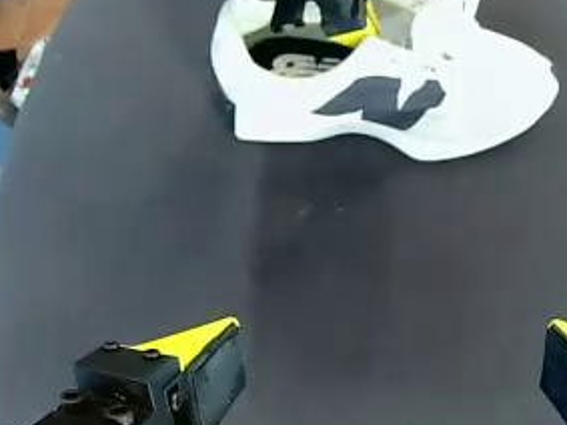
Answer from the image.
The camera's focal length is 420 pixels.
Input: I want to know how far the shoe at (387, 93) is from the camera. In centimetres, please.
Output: 28 cm
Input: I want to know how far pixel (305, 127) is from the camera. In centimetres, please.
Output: 34 cm
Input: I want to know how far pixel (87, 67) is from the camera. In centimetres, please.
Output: 42 cm
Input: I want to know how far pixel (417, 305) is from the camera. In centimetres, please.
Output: 31 cm
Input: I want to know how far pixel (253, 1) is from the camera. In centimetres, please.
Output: 27 cm
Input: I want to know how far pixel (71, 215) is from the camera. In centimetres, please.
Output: 37 cm
